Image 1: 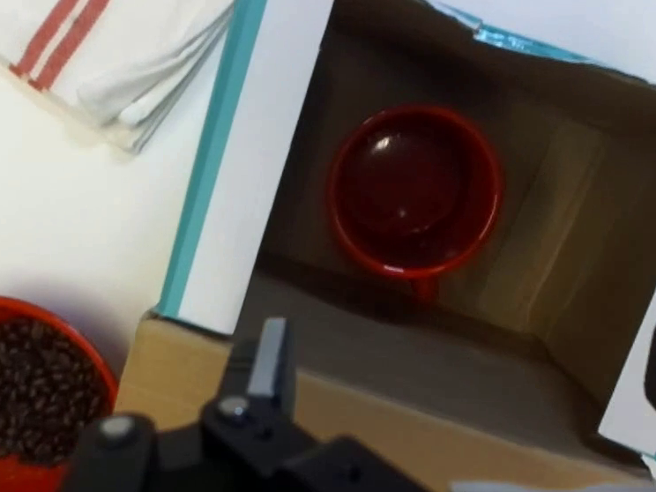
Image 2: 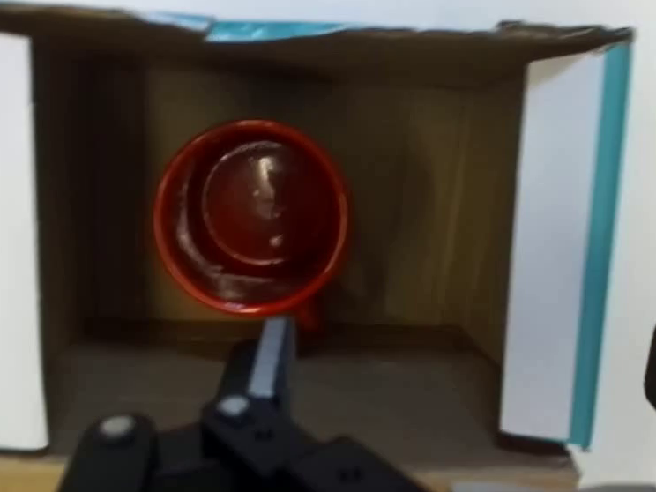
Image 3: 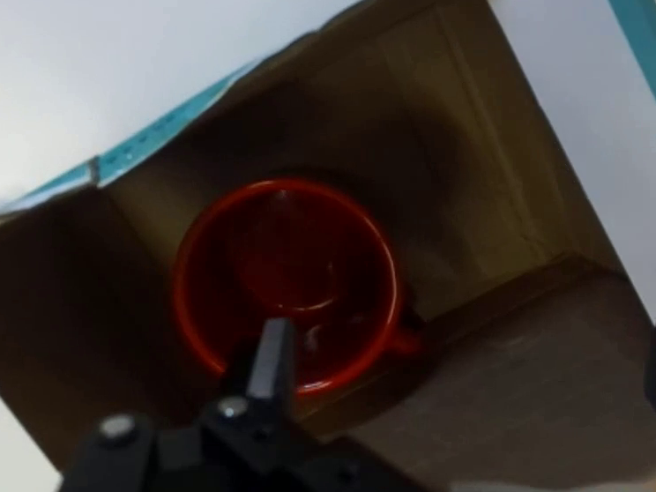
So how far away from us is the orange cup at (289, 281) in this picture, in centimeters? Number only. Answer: 35.1
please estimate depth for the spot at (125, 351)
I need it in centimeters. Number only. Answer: 33.6
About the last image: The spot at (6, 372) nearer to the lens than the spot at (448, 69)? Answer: yes
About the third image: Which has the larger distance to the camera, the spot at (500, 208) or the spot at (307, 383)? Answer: spot at (500, 208)
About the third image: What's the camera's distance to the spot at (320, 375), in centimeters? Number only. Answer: 28.1
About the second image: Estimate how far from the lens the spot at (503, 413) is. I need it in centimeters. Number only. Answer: 25.2
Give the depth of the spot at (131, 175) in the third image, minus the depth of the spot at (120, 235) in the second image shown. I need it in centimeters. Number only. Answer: -5.4
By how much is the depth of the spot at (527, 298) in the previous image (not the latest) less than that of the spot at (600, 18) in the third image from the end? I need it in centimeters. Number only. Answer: 16.4
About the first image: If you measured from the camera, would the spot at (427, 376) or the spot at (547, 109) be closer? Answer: spot at (427, 376)
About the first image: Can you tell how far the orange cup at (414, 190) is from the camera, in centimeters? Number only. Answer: 42.4
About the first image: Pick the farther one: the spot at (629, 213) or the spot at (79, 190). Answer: spot at (79, 190)
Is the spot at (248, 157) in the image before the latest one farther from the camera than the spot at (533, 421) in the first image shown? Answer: yes
